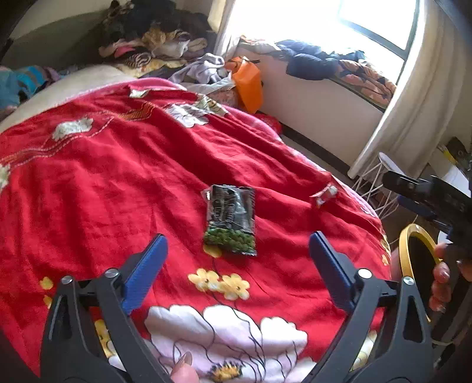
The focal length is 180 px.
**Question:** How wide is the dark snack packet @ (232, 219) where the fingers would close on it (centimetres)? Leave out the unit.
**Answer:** 5

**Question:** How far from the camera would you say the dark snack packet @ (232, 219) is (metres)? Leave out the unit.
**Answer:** 0.17

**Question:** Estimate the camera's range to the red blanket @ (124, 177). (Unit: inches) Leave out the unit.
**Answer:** 7

